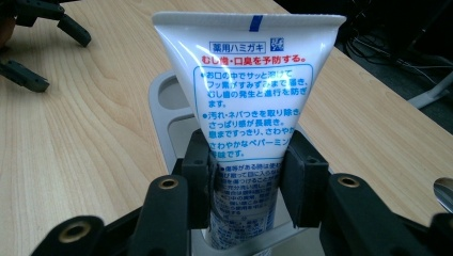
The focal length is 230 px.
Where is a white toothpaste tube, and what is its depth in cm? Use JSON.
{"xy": [251, 80], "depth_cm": 7.7}
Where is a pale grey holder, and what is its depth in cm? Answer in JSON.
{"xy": [170, 98], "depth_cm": 14.9}
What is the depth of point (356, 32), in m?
1.60
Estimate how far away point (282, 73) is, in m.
0.08
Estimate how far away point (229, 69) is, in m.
0.08
